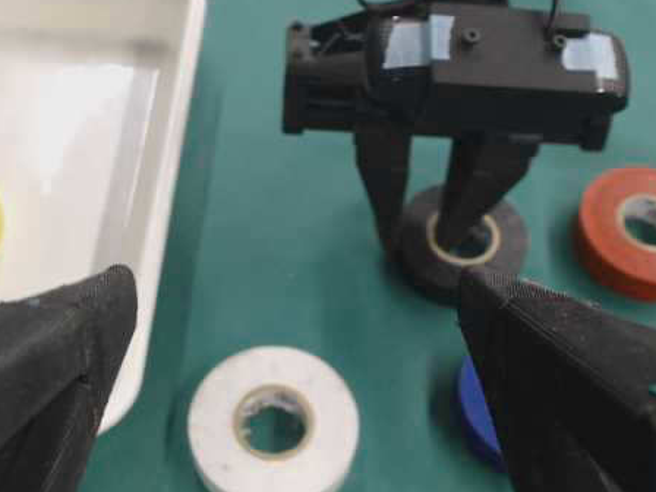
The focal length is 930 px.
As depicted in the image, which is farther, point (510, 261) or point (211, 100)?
point (211, 100)

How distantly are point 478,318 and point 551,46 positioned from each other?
0.23 m

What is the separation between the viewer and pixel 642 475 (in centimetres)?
9.4

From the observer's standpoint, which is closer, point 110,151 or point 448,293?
point 448,293

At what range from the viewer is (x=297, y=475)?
1.318ft

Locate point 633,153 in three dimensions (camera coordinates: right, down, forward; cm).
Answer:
(17.4, -5.3, 53.9)

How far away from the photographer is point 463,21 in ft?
1.17

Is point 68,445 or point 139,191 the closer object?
point 68,445

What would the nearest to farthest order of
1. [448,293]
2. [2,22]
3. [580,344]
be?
1. [580,344]
2. [448,293]
3. [2,22]

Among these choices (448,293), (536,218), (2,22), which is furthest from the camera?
(2,22)

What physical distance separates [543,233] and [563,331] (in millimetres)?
391

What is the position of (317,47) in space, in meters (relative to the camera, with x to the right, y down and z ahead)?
(-0.005, -0.082, 0.386)

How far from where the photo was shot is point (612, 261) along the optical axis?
1.557 feet

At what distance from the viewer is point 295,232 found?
491 mm

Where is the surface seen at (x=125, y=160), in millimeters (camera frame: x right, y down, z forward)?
(-111, -47, 508)

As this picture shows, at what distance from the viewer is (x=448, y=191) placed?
441mm

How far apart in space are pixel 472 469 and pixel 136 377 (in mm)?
158

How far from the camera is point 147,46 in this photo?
554 millimetres

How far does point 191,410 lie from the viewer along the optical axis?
0.41 m

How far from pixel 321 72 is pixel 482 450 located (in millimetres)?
186

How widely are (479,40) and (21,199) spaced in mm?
263

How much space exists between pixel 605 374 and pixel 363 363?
0.35 m

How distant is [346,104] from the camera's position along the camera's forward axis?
1.251 feet
